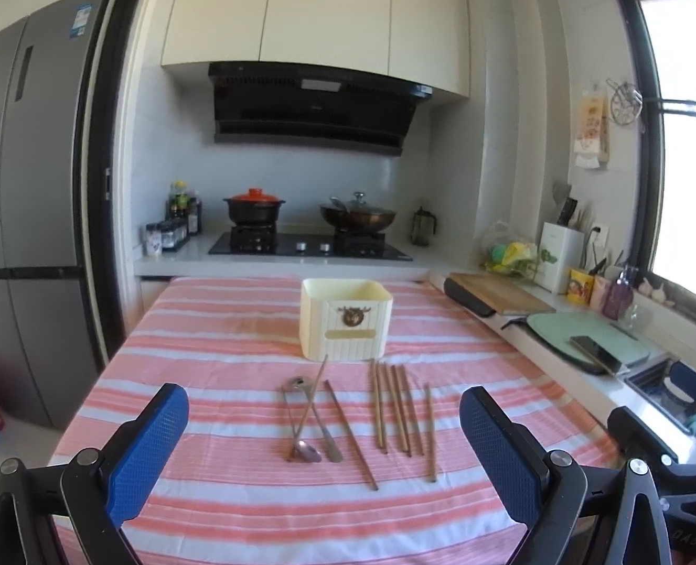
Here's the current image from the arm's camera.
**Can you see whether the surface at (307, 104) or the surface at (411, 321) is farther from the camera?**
the surface at (307, 104)

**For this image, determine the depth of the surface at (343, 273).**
1079 millimetres

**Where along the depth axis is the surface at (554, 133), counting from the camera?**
1009 millimetres

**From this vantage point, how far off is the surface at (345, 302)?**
568 millimetres

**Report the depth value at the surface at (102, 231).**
774 millimetres

